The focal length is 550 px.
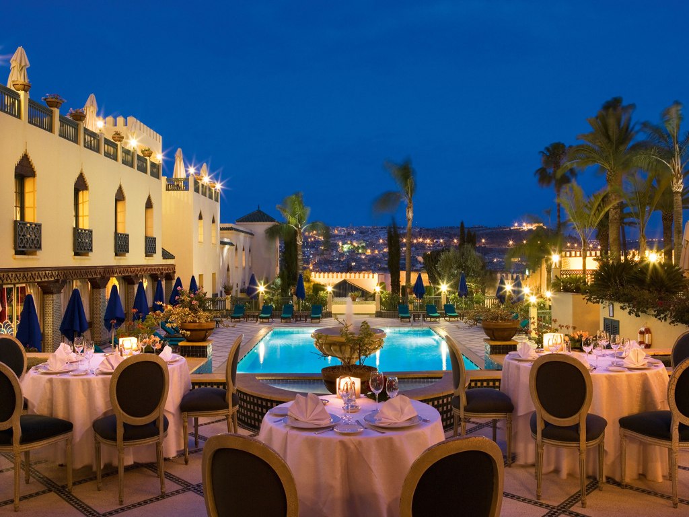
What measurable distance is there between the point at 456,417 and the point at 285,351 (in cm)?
979

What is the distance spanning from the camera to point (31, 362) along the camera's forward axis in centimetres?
759

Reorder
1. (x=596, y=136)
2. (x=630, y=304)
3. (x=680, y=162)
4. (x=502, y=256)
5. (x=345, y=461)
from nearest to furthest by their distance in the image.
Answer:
(x=345, y=461) → (x=630, y=304) → (x=680, y=162) → (x=596, y=136) → (x=502, y=256)

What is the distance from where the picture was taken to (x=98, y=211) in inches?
629

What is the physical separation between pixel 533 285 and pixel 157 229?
62.0ft

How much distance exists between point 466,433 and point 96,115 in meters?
16.7

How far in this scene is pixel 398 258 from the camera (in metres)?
30.2

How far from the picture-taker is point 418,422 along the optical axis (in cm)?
355

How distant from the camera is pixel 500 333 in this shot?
9766 mm

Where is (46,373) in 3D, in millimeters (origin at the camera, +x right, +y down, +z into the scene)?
(-2870, 1112, 5281)

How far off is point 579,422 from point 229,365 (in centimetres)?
339

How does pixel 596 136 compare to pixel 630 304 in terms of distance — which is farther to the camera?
pixel 596 136

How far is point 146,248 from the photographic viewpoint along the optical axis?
19.6m

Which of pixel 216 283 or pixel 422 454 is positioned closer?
pixel 422 454

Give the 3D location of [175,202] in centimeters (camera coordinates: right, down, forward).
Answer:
(-728, -239, 2356)

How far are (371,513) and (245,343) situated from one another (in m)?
12.3

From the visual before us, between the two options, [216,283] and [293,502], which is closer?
[293,502]

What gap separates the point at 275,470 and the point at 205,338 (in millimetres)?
8131

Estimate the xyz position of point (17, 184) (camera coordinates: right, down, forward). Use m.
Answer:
(-7.54, -1.70, 12.64)

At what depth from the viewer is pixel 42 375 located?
5.22 meters

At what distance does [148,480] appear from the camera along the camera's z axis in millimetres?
5012

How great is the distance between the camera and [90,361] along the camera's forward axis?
6008 millimetres

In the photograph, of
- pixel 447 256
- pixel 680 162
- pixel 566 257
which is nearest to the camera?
pixel 680 162
